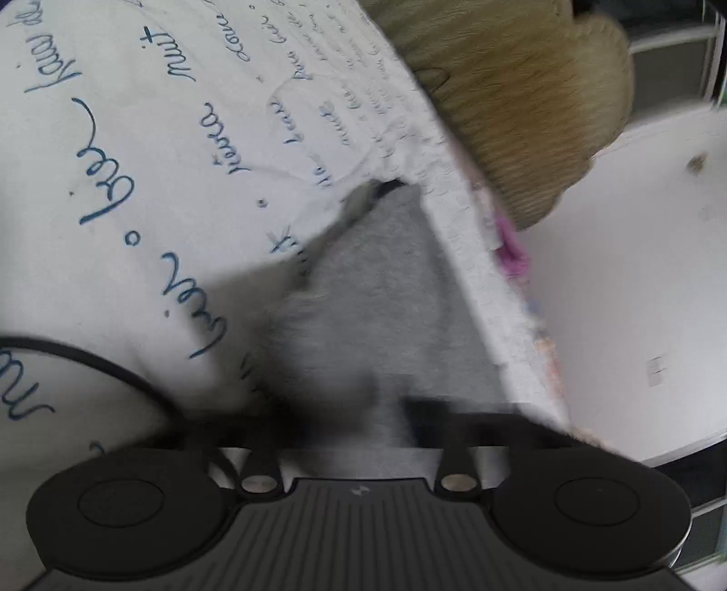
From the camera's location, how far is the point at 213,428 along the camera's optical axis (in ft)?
0.271

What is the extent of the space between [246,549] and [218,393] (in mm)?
78

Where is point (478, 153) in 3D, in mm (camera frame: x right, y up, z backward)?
(464, 599, -1207)

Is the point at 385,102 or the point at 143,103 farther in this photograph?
the point at 385,102

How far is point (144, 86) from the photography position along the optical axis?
10.7 cm

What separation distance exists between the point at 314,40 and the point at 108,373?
343 mm

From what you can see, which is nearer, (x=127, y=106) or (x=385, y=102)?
(x=127, y=106)

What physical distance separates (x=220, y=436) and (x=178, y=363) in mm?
38

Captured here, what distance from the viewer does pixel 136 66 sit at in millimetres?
103

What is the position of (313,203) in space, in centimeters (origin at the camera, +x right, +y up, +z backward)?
(-2.8, 6.0, -19.5)

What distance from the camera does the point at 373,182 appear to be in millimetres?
275

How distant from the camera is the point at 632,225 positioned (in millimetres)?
1643

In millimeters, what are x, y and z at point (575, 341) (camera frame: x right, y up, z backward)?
(1345, -220, -1844)

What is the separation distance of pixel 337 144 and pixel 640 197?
2364mm

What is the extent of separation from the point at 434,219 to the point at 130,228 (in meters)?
0.329

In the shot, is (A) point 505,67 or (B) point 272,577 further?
(A) point 505,67

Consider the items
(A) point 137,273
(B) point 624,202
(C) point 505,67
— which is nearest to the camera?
(A) point 137,273

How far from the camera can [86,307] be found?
0.081 m

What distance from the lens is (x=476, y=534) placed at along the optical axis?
0.153ft

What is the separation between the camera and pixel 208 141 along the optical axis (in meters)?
0.136

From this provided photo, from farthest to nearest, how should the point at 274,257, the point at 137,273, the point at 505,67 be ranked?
the point at 505,67 → the point at 274,257 → the point at 137,273

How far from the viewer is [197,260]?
0.401ft

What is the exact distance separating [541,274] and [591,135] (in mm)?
1050
